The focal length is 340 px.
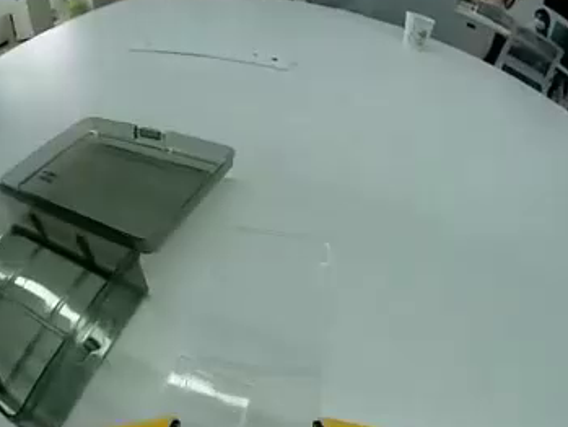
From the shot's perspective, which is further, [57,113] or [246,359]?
[57,113]

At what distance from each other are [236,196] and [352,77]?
321mm

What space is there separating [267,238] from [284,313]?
61 mm

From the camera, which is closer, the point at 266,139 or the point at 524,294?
the point at 524,294

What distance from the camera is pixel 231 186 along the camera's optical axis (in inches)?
11.01

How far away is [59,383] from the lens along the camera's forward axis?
12.5 cm

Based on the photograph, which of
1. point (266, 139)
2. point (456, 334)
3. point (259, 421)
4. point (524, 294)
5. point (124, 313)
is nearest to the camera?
point (259, 421)

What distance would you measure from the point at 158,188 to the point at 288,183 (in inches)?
4.27

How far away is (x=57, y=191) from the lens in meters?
0.218

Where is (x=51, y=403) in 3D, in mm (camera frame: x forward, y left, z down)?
(120, 113, 91)

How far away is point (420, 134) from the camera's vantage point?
0.390 metres

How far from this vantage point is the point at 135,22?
674 mm

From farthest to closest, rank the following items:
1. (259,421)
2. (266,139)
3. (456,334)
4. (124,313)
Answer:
(266,139) > (456,334) > (124,313) > (259,421)

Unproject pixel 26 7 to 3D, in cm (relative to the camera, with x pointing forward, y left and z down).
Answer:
(281.5, 299.6, -280.8)

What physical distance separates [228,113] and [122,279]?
0.818 ft

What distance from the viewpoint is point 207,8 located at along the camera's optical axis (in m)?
0.765

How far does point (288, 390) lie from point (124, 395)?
0.092 meters

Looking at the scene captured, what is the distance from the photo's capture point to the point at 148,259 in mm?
220

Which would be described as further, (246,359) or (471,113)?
(471,113)

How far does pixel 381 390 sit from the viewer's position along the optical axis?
17.6 centimetres

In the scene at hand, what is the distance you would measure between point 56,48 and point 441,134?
2.468 ft

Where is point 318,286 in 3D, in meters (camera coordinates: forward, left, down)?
(0.222, -0.023, 0.047)

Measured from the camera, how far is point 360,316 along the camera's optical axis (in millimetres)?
209
